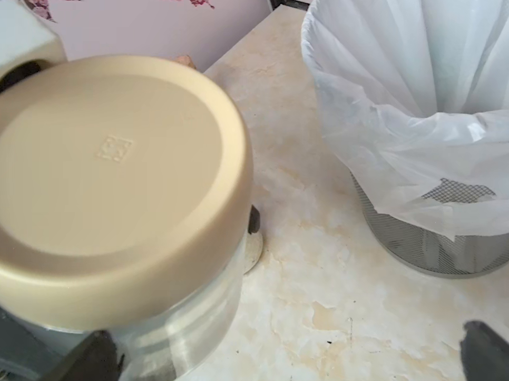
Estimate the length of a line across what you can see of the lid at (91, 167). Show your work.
Physical span ~ 7.9 cm
Edge pixels: (72, 62), (121, 324)
Apparent span = sqrt((121 - 72)**2 + (324 - 62)**2) = 267 px
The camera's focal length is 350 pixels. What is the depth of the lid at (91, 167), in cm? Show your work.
Distance = focal length * physical span / apparent span = 350 * 7.9 / 267 = 10.4 cm
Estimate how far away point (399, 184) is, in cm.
25.7
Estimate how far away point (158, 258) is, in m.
0.084
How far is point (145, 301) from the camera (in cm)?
8.7
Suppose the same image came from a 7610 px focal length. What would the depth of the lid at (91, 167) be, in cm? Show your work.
Distance = focal length * physical span / apparent span = 7610 * 7.9 / 267 = 225.2 cm
